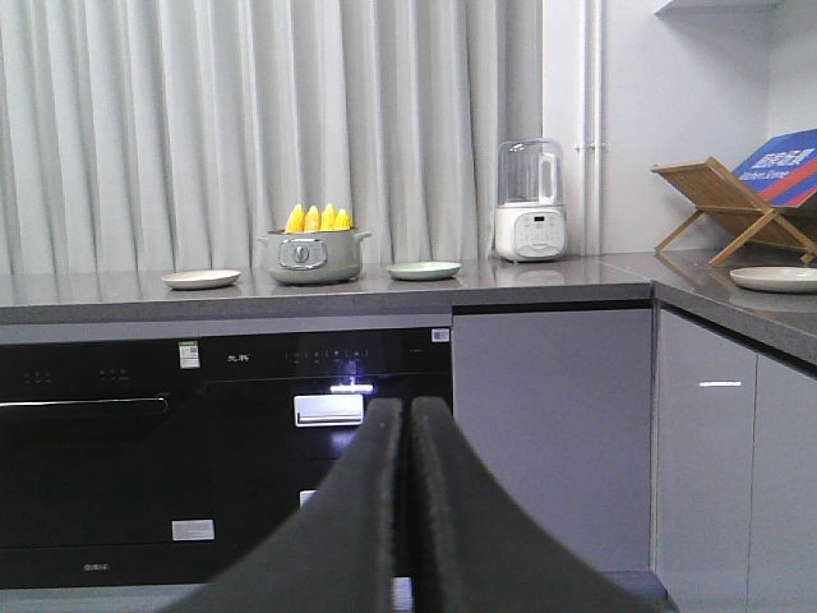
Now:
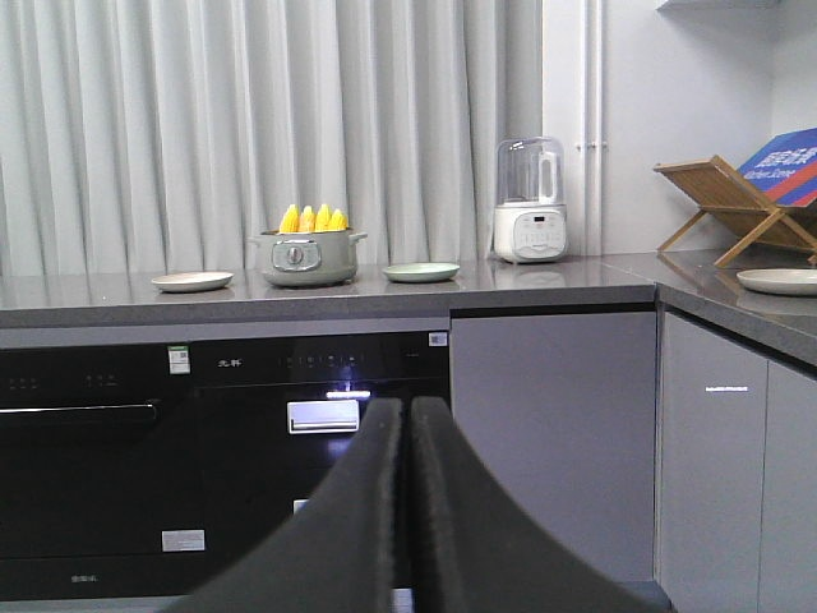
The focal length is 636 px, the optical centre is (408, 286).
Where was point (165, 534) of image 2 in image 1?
[175, 524]
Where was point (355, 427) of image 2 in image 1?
[359, 421]
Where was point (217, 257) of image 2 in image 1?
[224, 255]
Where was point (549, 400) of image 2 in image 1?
[548, 395]
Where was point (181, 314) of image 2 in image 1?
[191, 311]
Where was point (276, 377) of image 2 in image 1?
[283, 372]
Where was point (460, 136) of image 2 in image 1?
[462, 137]
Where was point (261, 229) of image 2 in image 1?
[267, 228]
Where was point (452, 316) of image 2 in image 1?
[454, 312]
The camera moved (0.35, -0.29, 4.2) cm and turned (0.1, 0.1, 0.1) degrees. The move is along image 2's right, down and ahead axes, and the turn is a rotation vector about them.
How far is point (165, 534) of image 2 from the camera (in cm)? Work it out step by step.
Same point in image 1: (175, 524)
Lens distortion: small
With the camera's turn undone = (175, 524) rotated by (-0.1, -0.1, -0.1) degrees = (174, 526)
Shift in x = 174 − 165 = 9 px, too small to triangulate
Estimated depth ≈ 151.0 cm
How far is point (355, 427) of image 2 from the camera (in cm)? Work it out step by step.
Same point in image 1: (359, 421)
Lens distortion: small
With the camera's turn undone = (359, 421) rotated by (-0.1, -0.1, -0.1) degrees = (358, 422)
Shift in y = 422 − 427 = -5 px, too small to triangulate
Estimated depth ≈ 147.3 cm
